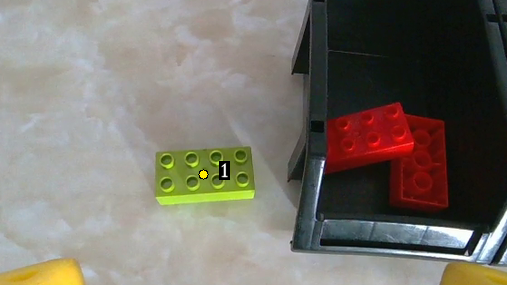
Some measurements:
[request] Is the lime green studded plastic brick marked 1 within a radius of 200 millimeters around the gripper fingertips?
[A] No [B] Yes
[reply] B
